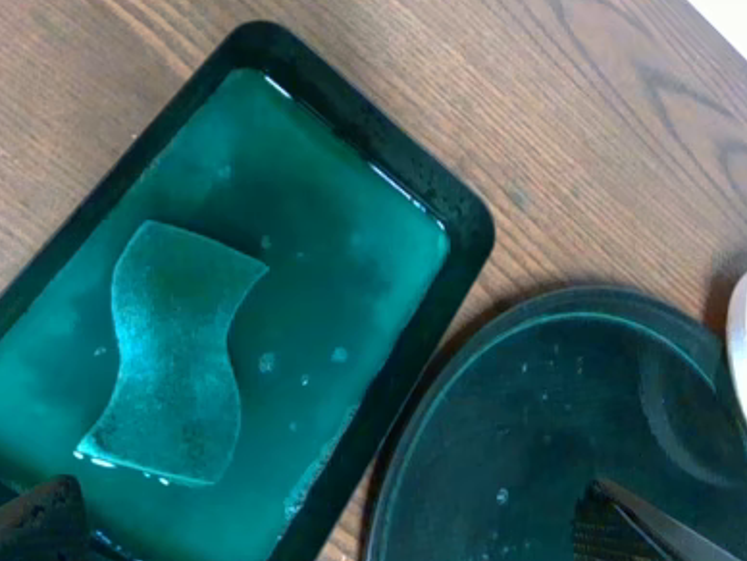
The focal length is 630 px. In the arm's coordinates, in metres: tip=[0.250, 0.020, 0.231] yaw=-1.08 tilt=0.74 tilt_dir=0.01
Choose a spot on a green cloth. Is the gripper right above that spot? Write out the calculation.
Green cloth: pixel (174, 359)
Where the gripper would land: (139, 437)
Gap right in the image ≈ 0.014 m
Gap up in the image ≈ 0.039 m
Image right, in the arm's axes = (cos(yaw), sin(yaw)) = (cos(-1.08), sin(-1.08)) = (0.471, -0.882)
Image up, in the arm's axes = (-sin(yaw), cos(yaw)) = (0.882, 0.471)
Move = gap right * image right + gap up * image up = 0.014 * (0.471, -0.882) + 0.039 * (0.882, 0.471) = (0.041, 0.006) m
Goal = tip + move = (0.250, 0.020) + (0.041, 0.006) = (0.291, 0.026) m
Distance to move = sqrt(0.041^2 + 0.006^2) = 0.041 m
Lined up (within 0.02 m)? 0.041 >= 0.02, so no
